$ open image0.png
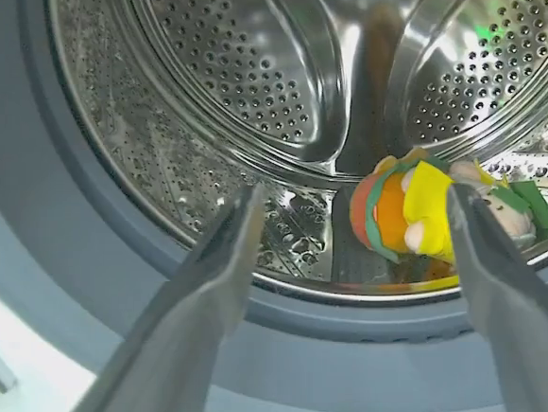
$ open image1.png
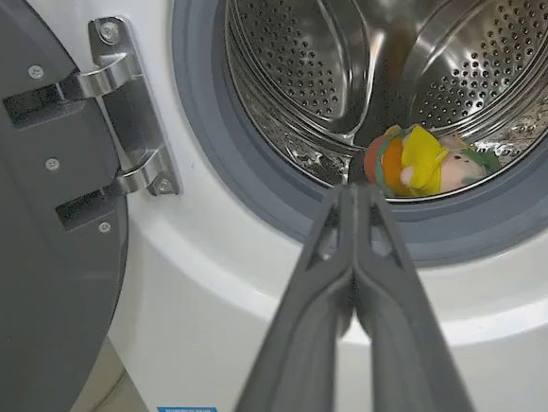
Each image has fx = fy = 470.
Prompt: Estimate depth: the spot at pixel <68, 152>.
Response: 0.319m.

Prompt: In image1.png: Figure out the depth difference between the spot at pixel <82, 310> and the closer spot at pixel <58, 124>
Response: 0.056m.

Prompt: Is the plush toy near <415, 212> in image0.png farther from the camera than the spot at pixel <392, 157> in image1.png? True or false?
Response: False.

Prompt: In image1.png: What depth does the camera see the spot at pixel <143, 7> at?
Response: 0.323m.

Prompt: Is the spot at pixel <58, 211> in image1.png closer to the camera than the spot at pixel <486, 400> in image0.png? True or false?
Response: False.

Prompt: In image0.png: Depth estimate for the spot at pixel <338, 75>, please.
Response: 0.520m.

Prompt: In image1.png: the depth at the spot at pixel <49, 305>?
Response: 0.352m.

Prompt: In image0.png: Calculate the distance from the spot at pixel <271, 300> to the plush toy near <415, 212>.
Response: 0.152m.

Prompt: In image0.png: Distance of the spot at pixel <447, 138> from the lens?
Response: 0.530m.

